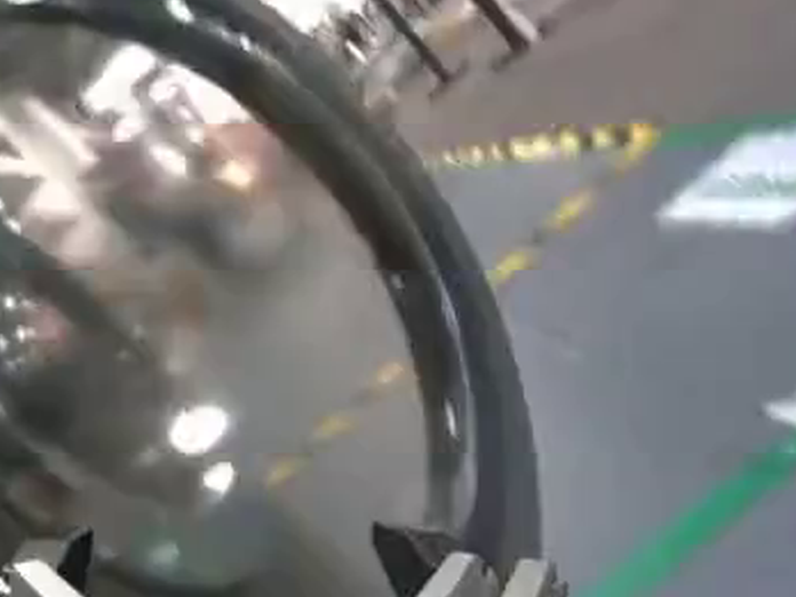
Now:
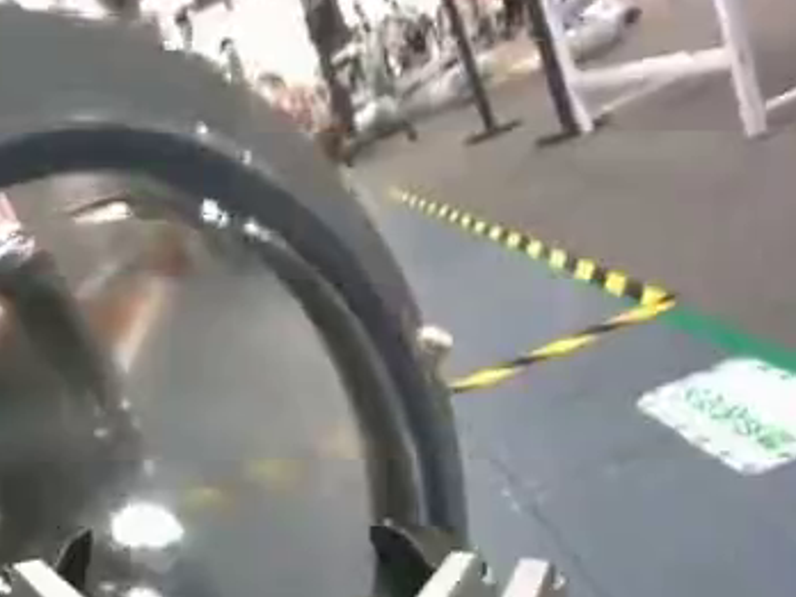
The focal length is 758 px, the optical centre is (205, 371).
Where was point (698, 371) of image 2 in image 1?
[708, 165]
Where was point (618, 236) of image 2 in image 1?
[593, 102]
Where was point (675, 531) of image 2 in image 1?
[732, 300]
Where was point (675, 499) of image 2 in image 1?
[722, 276]
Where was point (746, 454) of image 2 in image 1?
[776, 209]
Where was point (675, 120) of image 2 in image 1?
out of view
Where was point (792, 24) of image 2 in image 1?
out of view
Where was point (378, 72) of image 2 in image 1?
hidden
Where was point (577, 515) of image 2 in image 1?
[634, 331]
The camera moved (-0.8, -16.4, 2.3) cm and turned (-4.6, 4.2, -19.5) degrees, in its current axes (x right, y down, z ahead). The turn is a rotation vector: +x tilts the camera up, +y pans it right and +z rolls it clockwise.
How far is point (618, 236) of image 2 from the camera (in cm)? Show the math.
Match in image 1: (593, 102)
Lens distortion: small
With the camera's turn undone = (593, 102) rotated by (4.6, -4.2, 19.5) degrees = (610, 180)
Shift in y = 180 - 236 = -56 px
Pixels from centre = 180 - 371 = -191 px
Depth = (focal length × move down - pixels from centre × move ahead) / shift = (758 × (-16.4) - (-191) × 2.3) / (-56) = (-12431.2 - (-439.3)) / (-56) = -11991.9 / (-56) = 214.1 cm
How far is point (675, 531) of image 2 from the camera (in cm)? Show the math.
Match in image 1: (732, 300)
Lens distortion: small
With the camera's turn undone = (732, 300) rotated by (4.6, -4.2, 19.5) degrees = (659, 408)
Shift in y = 408 - 531 = -123 px
Pixels from centre = 408 - 371 = 37 px
Depth = (focal length × move down - pixels from centre × move ahead) / shift = (758 × (-16.4) - 37 × 2.3) / (-123) = (-12431.2 - 85.1) / (-123) = -12516.3 / (-123) = 101.8 cm
